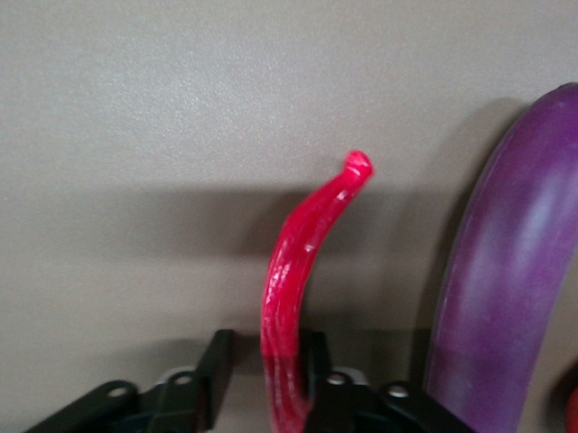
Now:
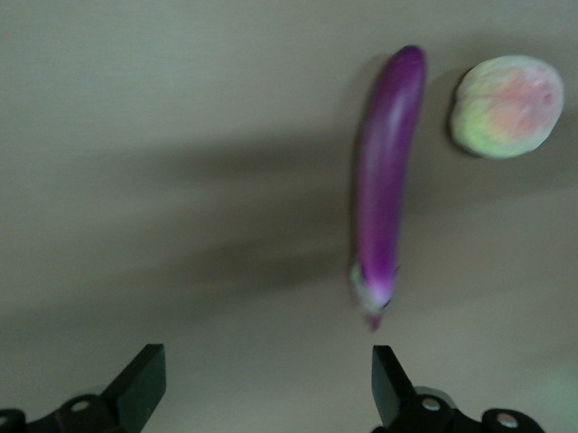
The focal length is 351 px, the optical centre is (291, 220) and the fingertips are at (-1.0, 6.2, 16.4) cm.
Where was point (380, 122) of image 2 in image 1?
[504, 223]
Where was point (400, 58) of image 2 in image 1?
[555, 104]
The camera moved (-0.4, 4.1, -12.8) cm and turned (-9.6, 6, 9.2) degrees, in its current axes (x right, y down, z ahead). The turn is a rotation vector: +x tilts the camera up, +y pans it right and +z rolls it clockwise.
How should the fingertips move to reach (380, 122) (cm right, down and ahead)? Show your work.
Same point in image 1: (504, 223)
Lens distortion: small
With the camera's turn undone = (504, 223) rotated by (9.6, -6, -9.2) degrees = (454, 135)
Parallax in x = 454 - 380 = 74 px
Pixels from centre = 454 - 291 = 163 px
Depth = (focal length · move right - pixels from centre · move ahead) / parallax = (351 · (-0.4) - 163 · (-12.8)) / 74 = (-140.4 - (-2086.4)) / 74 = 1946 / 74 = 26.3 cm
Right of the camera = (x - centre x) · depth / focal length = (380 - 291) · 26.3 / 351 = 6.7 cm
Down from the camera = (y - centre y) · depth / focal length = (122 - 220) · 26.3 / 351 = -7.3 cm
Offset = (right, down, depth) - fingertips = (6.7, -7.3, 26.3) - (-1.0, 6.2, 16.4) = (7.7, -13.5, 9.9) cm
If I closed now, would that point be between the fingertips? no
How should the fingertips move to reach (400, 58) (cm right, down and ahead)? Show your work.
Same point in image 1: (555, 104)
Lens distortion: small
With the camera's turn undone = (555, 104) rotated by (9.6, -6, -9.2) degrees = (494, 6)
Parallax in x = 494 - 400 = 94 px
Pixels from centre = 494 - 291 = 203 px
Depth = (focal length · move right - pixels from centre · move ahead) / parallax = (351 · (-0.4) - 203 · (-12.8)) / 94 = (-140.4 - (-2598.4)) / 94 = 2458 / 94 = 26.1 cm
Right of the camera = (x - centre x) · depth / focal length = (400 - 291) · 26.1 / 351 = 8.1 cm
Down from the camera = (y - centre y) · depth / focal length = (58 - 220) · 26.1 / 351 = -12.0 cm
Offset = (right, down, depth) - fingertips = (8.1, -12.0, 26.1) - (-1.0, 6.2, 16.4) = (9.1, -18.2, 9.7) cm
If I closed now, would that point be between the fingertips? no
